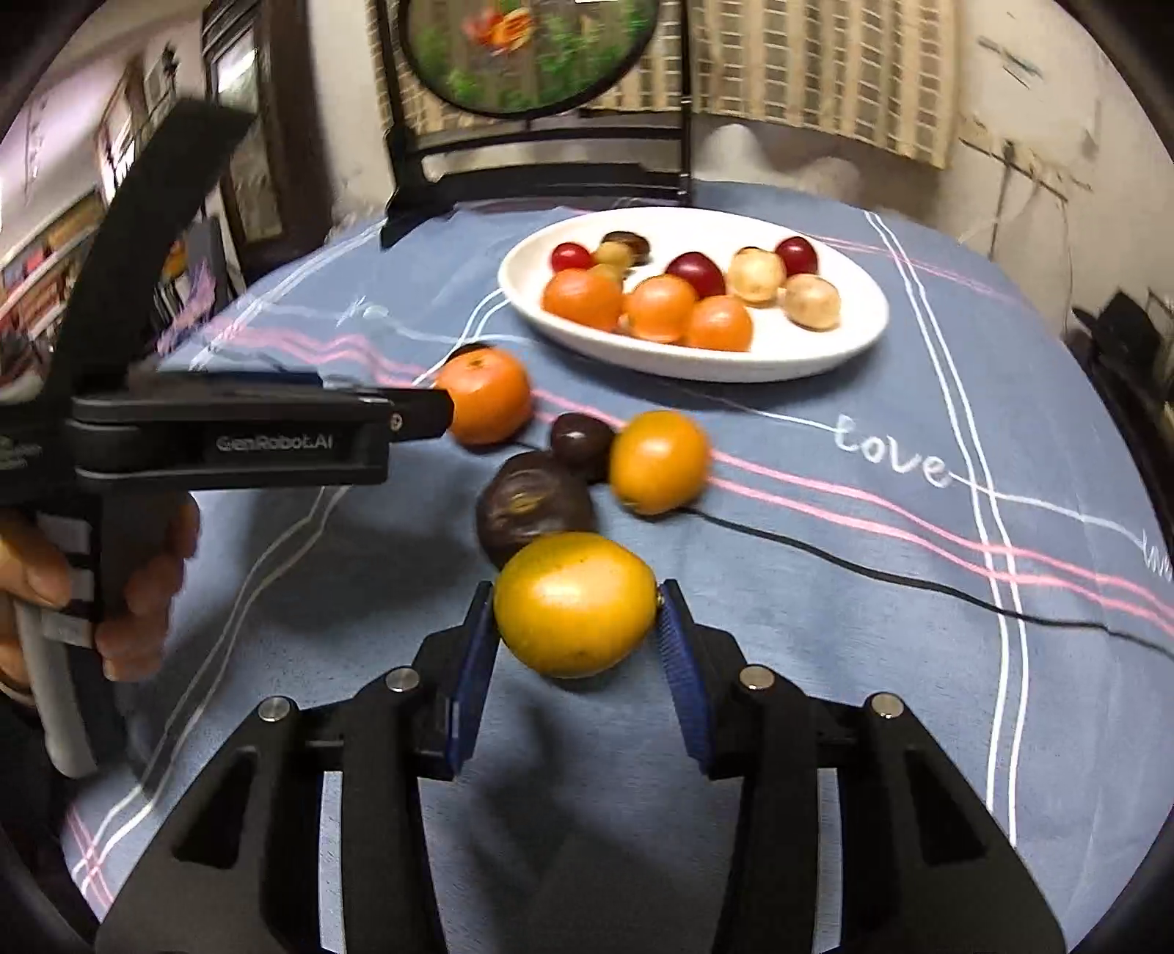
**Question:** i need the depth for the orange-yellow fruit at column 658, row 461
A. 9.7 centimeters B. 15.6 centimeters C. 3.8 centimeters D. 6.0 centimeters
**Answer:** B

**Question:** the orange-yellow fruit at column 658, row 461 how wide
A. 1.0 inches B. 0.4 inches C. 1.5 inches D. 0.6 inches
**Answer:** C

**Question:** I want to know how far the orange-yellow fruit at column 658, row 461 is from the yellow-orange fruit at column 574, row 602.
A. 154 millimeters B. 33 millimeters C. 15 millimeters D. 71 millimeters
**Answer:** D

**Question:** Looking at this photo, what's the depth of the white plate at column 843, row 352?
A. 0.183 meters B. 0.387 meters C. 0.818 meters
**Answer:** A

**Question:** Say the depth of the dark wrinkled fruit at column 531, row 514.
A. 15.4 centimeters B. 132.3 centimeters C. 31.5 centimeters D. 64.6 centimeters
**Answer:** A

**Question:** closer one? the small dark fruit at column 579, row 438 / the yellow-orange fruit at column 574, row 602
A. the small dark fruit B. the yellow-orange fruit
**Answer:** B

